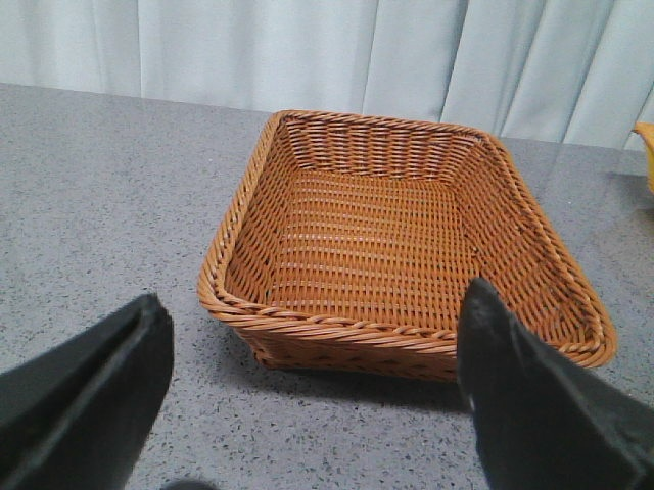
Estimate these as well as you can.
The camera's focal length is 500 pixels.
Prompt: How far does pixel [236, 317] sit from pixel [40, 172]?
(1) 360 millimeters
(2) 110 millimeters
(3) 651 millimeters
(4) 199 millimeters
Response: 1

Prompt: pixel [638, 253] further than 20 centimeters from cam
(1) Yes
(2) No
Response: 1

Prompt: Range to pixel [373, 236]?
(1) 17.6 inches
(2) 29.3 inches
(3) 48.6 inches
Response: 1

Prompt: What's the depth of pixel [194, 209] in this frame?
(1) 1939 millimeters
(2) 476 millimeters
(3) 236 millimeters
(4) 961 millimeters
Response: 2

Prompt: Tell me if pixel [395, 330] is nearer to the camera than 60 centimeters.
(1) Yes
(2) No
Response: 1

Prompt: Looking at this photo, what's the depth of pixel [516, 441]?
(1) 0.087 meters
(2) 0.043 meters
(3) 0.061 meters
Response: 1

